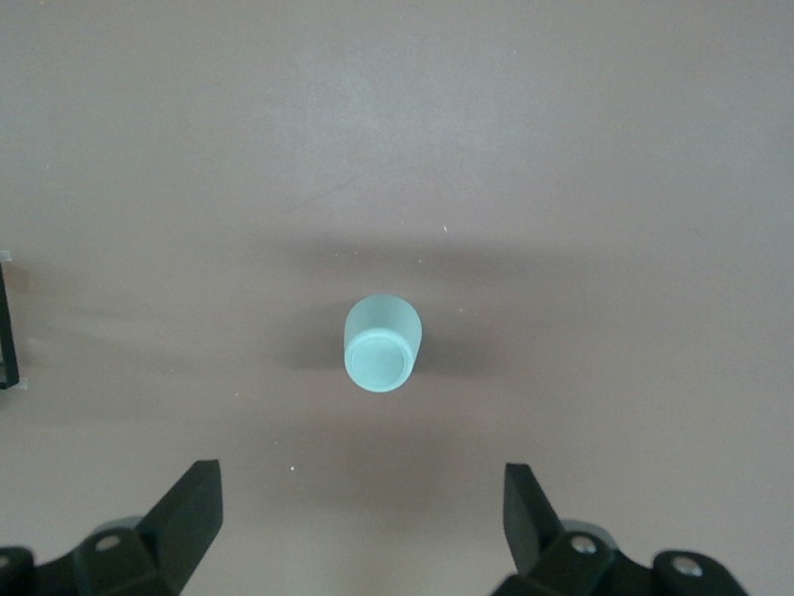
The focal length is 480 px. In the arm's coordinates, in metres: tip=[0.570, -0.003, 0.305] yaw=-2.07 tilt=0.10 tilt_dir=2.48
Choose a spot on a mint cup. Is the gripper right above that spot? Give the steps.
Mint cup: at (382, 343)
Where the gripper would land: (390, 293)
Offset right in the picture ≈ -0.005 m
Offset up in the picture ≈ -0.024 m
Picture right, in the arm's axes = (cos(yaw), sin(yaw)) = (cos(-2.07), sin(-2.07)) = (-0.479, -0.878)
Picture up, in the arm's axes = (-sin(yaw), cos(yaw)) = (0.878, -0.479)
Move = offset right × picture right + offset up × picture up = -0.005 × (-0.479, -0.878) + (-0.024) × (0.878, -0.479) = (-0.019, 0.016) m
Target = tip + move = (0.570, -0.003) + (-0.019, 0.016) = (0.551, 0.013) m
Length of the move = √((-0.019)² + 0.016²) = 0.025 m
Lined up (within 0.02 m)? 0.025 ≥ 0.02, so no
